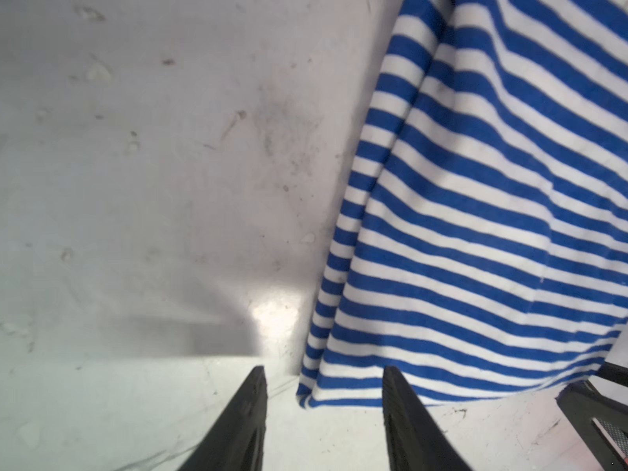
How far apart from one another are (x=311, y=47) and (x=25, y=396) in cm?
13.1

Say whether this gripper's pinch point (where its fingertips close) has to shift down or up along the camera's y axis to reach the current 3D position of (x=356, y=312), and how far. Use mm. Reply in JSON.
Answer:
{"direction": "up", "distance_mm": 22}

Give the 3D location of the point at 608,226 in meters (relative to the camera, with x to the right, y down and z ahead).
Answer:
(0.134, -0.004, 0.113)

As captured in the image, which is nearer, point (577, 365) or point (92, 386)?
point (92, 386)

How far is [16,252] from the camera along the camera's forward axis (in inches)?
2.89

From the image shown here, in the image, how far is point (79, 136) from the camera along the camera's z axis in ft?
0.225

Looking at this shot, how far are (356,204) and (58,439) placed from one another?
12.5 cm

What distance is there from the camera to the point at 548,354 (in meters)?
0.131

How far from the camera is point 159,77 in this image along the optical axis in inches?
2.71

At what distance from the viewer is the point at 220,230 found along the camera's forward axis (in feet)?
0.283

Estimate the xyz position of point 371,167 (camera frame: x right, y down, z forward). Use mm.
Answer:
(20, -22, 89)

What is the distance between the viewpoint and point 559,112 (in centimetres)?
8.7

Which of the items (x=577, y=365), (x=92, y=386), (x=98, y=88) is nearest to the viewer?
(x=98, y=88)

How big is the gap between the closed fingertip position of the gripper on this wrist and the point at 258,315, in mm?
34

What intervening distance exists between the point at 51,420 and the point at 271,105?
0.387 feet

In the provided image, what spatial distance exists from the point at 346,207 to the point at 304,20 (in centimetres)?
5.3

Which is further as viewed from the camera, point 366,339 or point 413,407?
point 366,339

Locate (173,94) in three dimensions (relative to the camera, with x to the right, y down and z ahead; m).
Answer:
(-0.036, -0.034, 0.071)

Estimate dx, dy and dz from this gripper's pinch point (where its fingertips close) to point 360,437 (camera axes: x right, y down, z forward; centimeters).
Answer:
(2.1, 5.3, 5.0)

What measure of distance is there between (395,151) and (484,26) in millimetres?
39

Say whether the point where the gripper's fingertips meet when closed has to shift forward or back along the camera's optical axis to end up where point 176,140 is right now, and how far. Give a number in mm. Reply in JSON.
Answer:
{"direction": "back", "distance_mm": 20}

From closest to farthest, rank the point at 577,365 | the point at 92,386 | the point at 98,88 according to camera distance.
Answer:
the point at 98,88 < the point at 92,386 < the point at 577,365

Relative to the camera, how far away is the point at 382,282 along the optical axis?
0.100 meters

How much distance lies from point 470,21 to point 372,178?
0.048 metres

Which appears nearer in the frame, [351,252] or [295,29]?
[295,29]

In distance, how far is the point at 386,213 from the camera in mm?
92

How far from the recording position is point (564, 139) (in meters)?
0.091
